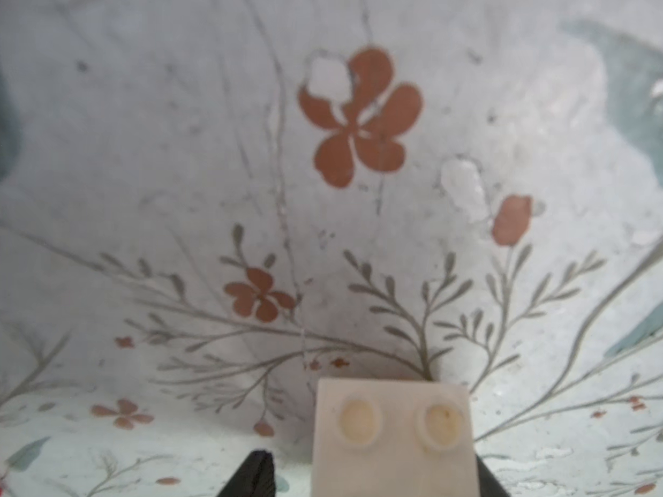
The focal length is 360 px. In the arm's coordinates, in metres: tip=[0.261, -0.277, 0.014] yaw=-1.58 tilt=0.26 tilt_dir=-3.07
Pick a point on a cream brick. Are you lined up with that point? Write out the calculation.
Cream brick: pixel (393, 481)
Where the gripper would land: (371, 436)
Gap right in the picture: about 0.004 m
Gap up in the picture: about 0.023 m, after correcting for the viewing angle (in raw pixels, the point is below the landing spot)
Picture right, in the arm's axes = (cos(yaw), sin(yaw)) = (cos(-1.58), sin(-1.58)) = (-0.009, -1.000)
Picture up, in the arm's axes = (-sin(yaw), cos(yaw)) = (1.000, -0.009)
Move = gap right * picture right + gap up * picture up = 0.004 * (-0.009, -1.000) + 0.023 * (1.000, -0.009) = (0.023, -0.004) m
Target = tip + move = (0.261, -0.277) + (0.023, -0.004) = (0.284, -0.281) m
Length of the move = sqrt(0.023^2 + (-0.004)^2) = 0.023 m
Lined up (within 0.02 m)? 0.023 >= 0.02, so no
